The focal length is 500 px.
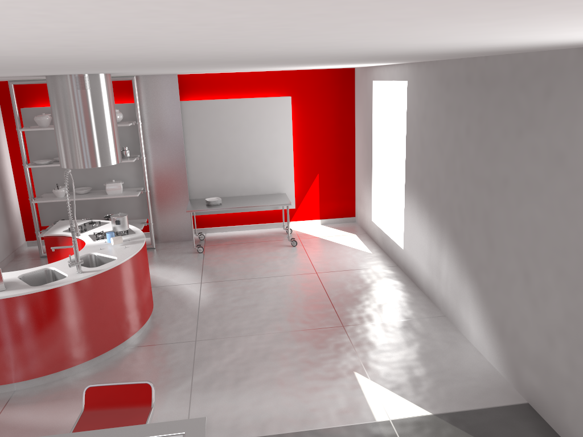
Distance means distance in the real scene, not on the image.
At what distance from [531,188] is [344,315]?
2475mm

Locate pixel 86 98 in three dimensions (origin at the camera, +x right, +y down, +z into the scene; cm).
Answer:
(-208, -123, 514)

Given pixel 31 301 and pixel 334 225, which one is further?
pixel 334 225

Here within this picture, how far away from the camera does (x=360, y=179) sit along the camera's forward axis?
8.34 m

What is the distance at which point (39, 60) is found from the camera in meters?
2.10

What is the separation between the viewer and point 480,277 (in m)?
4.51

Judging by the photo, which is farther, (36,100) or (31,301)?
(36,100)

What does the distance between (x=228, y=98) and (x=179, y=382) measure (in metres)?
4.97

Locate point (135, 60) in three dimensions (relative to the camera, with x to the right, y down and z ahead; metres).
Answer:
(-0.75, -0.77, 2.44)

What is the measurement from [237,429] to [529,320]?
2.33 metres

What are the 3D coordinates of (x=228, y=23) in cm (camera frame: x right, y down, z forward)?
(-13, -39, 100)

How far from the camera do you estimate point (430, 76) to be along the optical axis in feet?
17.3

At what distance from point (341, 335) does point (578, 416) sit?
2.19 m

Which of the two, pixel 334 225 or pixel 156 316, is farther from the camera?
pixel 334 225

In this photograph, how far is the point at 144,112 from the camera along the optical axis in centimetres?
757

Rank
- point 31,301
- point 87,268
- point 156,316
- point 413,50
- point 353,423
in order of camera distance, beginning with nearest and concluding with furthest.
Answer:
point 413,50
point 353,423
point 31,301
point 87,268
point 156,316

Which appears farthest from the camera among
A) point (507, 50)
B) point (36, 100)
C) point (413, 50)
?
point (36, 100)

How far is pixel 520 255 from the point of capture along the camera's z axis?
3867mm

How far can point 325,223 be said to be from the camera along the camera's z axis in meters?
8.79

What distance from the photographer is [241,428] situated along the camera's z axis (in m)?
3.74

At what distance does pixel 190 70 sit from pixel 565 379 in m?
4.51

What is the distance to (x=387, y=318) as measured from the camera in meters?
5.34

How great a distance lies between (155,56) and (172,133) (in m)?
5.67
